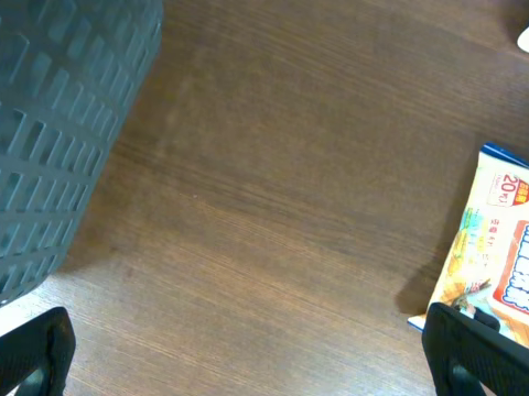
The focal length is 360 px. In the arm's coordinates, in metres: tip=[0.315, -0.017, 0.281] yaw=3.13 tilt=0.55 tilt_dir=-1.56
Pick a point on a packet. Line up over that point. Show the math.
Packet: pixel (518, 278)
Going straight down, the gripper lands at: (252, 255)
Offset right in the image ~ 0.269 m
Offset up in the image ~ -0.020 m
Image right, in the arm's axes = (cos(yaw), sin(yaw)) = (cos(3.13), sin(3.13)) = (-1.000, 0.012)
Image up, in the arm's axes = (-sin(yaw), cos(yaw)) = (-0.012, -1.000)
Move = offset right * image right + offset up * image up = 0.269 * (-1.000, 0.012) + (-0.020) * (-0.012, -1.000) = (-0.269, 0.023) m
New position = tip + move = (0.315, -0.017) + (-0.269, 0.023) = (0.046, 0.006) m
Length of the move = sqrt((-0.269)**2 + 0.023**2) = 0.270 m
Lined up before moving (within 0.02 m)? 0.270 >= 0.02, so no
